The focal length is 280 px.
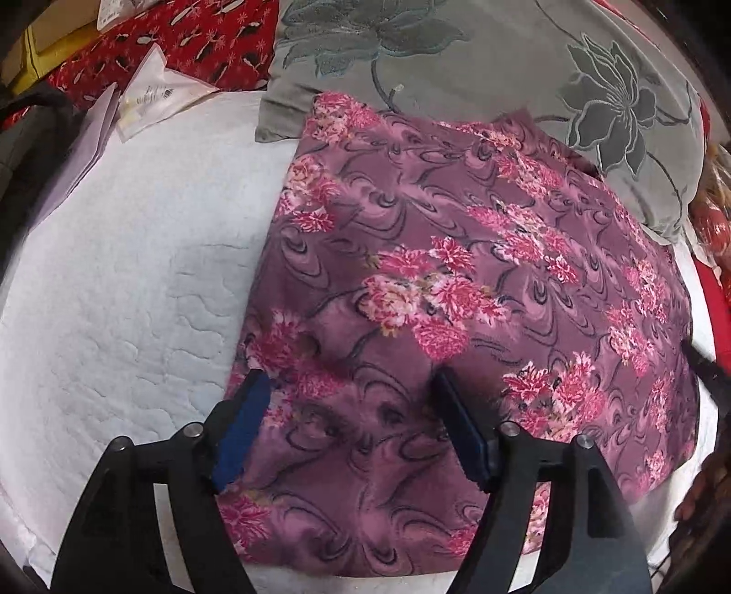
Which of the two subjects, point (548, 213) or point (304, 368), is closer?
point (304, 368)

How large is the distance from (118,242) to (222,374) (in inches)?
5.48

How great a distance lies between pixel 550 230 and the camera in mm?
146

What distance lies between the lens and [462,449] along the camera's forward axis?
7.8 centimetres

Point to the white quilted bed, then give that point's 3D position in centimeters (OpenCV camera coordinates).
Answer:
(128, 256), at (-15.4, -3.0, 14.2)

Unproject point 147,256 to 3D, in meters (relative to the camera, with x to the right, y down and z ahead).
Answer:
(-0.134, -0.028, 0.143)

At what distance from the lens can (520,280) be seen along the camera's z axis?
0.406ft

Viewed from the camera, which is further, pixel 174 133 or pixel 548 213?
pixel 174 133

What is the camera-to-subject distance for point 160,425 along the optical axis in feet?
0.334

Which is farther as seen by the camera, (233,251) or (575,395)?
(233,251)

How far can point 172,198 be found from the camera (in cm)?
16.8

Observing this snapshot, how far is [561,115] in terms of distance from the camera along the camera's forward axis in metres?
0.166

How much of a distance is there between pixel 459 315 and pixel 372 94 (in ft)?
0.591

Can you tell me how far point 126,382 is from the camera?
0.108m

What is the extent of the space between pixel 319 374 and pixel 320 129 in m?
0.151

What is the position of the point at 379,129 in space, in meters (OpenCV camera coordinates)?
(0.016, -0.114, 0.163)

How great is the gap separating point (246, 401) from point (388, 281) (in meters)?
0.075

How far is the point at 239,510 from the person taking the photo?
8.0cm
